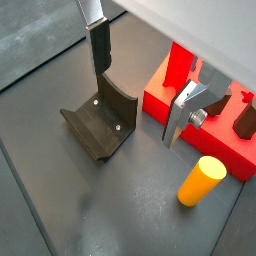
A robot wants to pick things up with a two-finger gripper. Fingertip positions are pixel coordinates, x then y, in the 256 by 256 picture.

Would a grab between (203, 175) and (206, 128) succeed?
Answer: No

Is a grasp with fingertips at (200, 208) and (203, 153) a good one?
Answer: Yes

